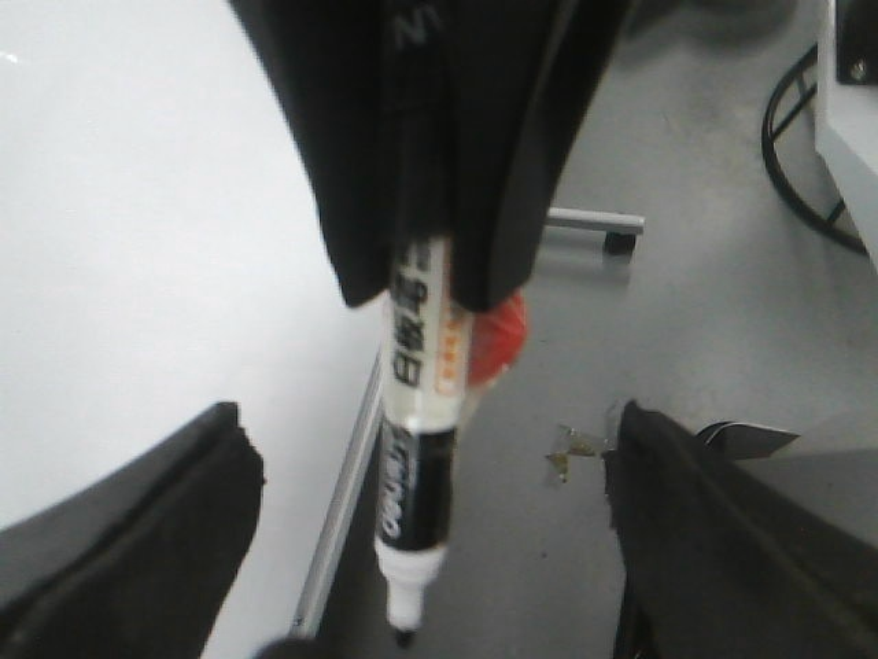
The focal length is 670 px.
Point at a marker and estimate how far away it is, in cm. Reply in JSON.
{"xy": [425, 350], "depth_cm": 11.5}
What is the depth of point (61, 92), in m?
0.319
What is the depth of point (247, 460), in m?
0.112
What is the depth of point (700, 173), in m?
1.274
